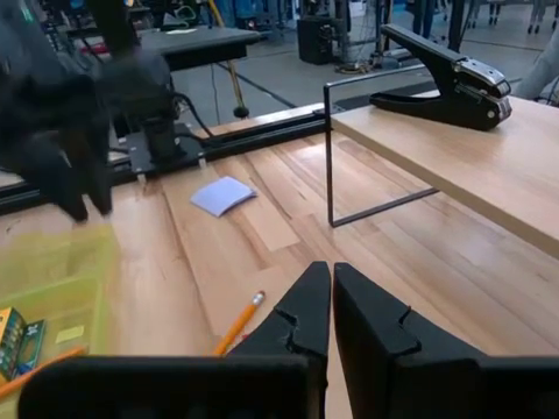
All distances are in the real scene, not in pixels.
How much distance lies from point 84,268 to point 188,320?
18.1 cm

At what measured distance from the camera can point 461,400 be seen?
0.043m

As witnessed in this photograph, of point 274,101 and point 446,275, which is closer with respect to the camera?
point 446,275

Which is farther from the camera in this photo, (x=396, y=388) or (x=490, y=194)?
(x=490, y=194)

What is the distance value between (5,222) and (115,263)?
25.5 centimetres

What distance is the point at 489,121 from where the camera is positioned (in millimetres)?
331

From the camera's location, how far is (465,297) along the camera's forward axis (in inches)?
14.18

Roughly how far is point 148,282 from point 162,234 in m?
0.096

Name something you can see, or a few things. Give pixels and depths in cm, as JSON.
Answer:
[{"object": "pale bluish-white block", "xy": [223, 194], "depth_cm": 58.7}]

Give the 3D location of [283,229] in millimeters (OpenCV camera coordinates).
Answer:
(6, 27, 497)

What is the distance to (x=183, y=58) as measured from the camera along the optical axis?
3.646 ft

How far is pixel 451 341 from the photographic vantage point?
6.2 cm

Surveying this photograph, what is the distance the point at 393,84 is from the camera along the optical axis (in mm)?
411

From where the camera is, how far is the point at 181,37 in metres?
1.227

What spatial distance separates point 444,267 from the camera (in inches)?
15.76

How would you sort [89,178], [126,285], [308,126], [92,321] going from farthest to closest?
[308,126]
[126,285]
[92,321]
[89,178]

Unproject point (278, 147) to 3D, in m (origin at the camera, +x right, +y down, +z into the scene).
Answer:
(0.000, -0.121, 0.738)

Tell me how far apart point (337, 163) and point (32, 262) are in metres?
0.466
